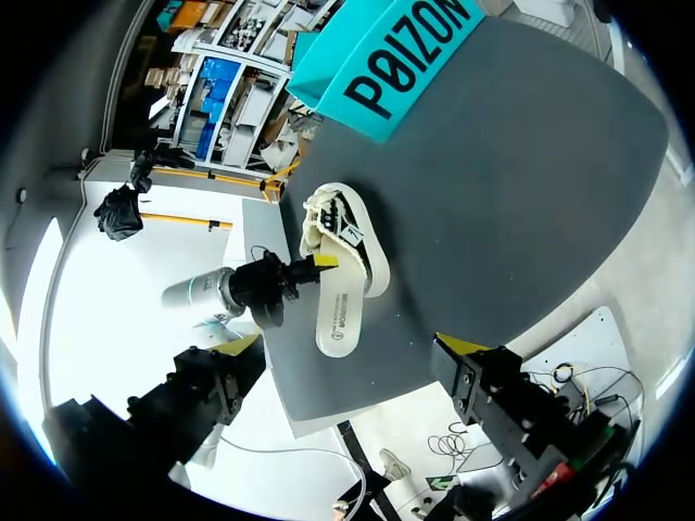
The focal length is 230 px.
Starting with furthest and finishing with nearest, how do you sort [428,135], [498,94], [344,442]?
1. [344,442]
2. [428,135]
3. [498,94]

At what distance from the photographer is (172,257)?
1.50 meters

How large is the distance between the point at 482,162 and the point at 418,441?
1.49 m

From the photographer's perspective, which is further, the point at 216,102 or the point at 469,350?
the point at 216,102

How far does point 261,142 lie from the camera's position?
2314 millimetres

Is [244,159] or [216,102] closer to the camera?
[216,102]

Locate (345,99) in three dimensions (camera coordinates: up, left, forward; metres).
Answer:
(0.251, 0.007, 0.297)

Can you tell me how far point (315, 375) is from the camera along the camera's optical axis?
20.78 inches

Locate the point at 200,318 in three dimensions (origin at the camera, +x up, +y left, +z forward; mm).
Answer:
(-111, 279, 348)

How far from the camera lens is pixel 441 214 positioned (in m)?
0.30

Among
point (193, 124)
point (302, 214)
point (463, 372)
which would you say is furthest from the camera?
point (193, 124)

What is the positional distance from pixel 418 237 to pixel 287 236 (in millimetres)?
470

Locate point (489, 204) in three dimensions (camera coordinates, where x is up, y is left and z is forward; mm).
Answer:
(69, -176, 247)

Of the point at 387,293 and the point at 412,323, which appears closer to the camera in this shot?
the point at 412,323

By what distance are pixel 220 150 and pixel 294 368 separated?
2325mm

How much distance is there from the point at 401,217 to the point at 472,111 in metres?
0.21

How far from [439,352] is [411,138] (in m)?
0.36

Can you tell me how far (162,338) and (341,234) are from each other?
1583 millimetres

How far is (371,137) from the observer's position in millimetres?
375

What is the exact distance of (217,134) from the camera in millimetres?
1742

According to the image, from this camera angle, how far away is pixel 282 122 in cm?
206.7

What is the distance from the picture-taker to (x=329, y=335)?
1.039ft

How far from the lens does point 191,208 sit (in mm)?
1807
